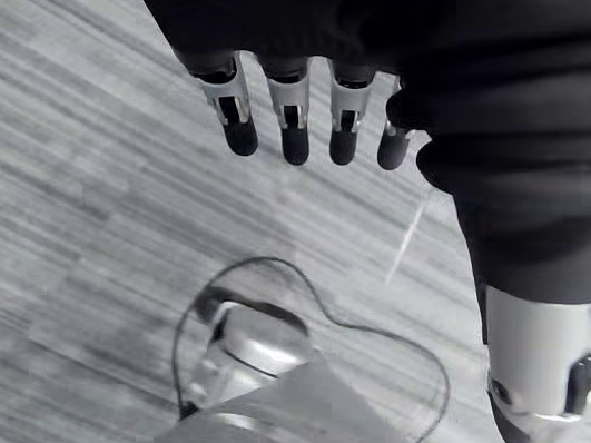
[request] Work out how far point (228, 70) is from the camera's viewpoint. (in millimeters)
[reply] Maybe 121 millimeters.
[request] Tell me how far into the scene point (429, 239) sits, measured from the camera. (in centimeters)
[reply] Its depth is about 63.1 centimeters.
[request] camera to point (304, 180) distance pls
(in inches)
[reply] It's about 23.8 inches away.
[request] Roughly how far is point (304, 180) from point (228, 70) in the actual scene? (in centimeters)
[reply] That's roughly 48.7 centimeters.
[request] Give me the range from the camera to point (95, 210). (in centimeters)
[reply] 54.7 centimeters.
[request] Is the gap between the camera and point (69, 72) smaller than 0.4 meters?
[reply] No.
